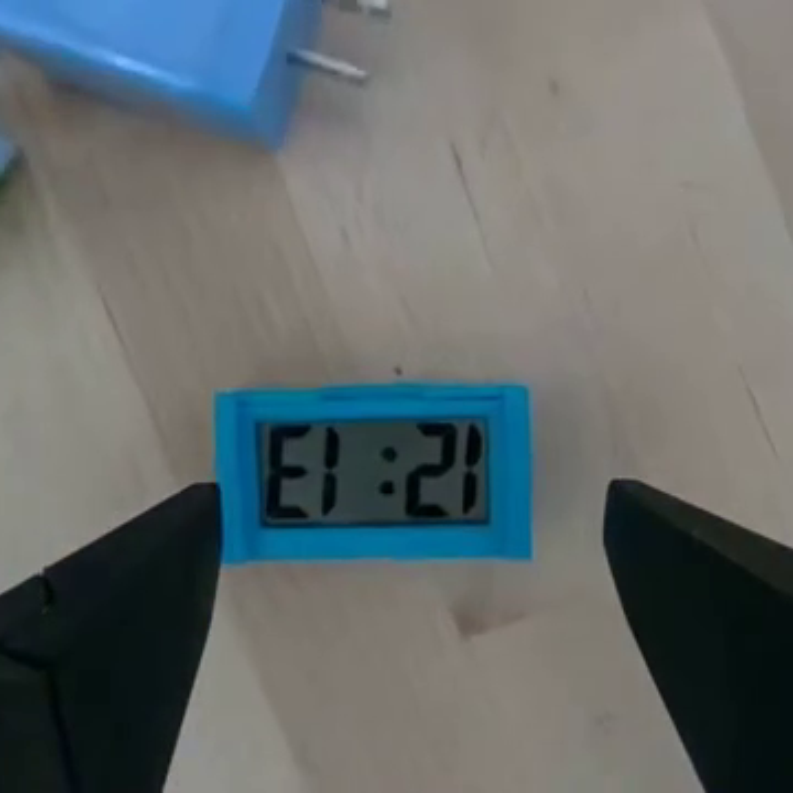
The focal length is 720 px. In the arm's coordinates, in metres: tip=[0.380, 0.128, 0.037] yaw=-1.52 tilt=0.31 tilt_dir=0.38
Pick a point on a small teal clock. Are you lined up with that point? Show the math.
Small teal clock: pixel (377, 472)
Spot straight below the gripper: (424, 473)
Error right in the image ≈ -0.009 m
Error up in the image ≈ -0.001 m
Image right, in the arm's axes = (cos(yaw), sin(yaw)) = (cos(-1.52), sin(-1.52)) = (0.051, -0.999)
Image up, in the arm's axes = (-sin(yaw), cos(yaw)) = (0.999, 0.051)
Move = error right · image right + error up · image up = -0.009 · (0.051, -0.999) + (-0.001) · (0.999, 0.051) = (-0.001, 0.009) m
Goal = tip + move = (0.380, 0.128) + (-0.001, 0.009) = (0.379, 0.137) m
Length of the move = √((-0.001)² + 0.009²) = 0.009 m
Lined up (within 0.02 m)? 0.009 < 0.02, so yes
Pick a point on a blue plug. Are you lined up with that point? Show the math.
Blue plug: pixel (183, 47)
Spot straight below the gripper: (424, 473)
Error right in the image ≈ -0.043 m
Error up in the image ≈ 0.078 m
Image right, in the arm's axes = (cos(yaw), sin(yaw)) = (cos(-1.52), sin(-1.52)) = (0.051, -0.999)
Image up, in the arm's axes = (-sin(yaw), cos(yaw)) = (0.999, 0.051)
Move = error right · image right + error up · image up = -0.043 · (0.051, -0.999) + 0.078 · (0.999, 0.051) = (0.076, 0.047) m
Goal = tip + move = (0.380, 0.128) + (0.076, 0.047) = (0.456, 0.175) m
Length of the move = √(0.076² + 0.047²) = 0.089 m
Lined up (within 0.02 m)? 0.089 ≥ 0.02, so no
